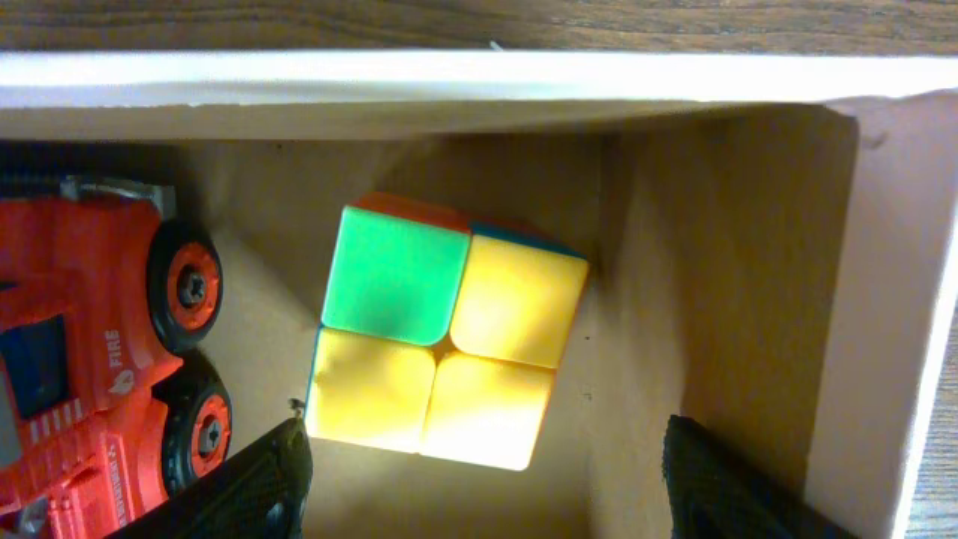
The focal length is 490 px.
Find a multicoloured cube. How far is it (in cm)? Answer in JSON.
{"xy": [454, 291], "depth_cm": 9.7}
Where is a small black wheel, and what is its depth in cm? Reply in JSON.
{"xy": [184, 270], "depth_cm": 12.0}
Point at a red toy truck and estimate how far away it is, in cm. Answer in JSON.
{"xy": [114, 412], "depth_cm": 10.3}
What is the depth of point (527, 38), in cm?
13.7
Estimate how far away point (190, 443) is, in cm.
12.2
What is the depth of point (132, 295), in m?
0.107
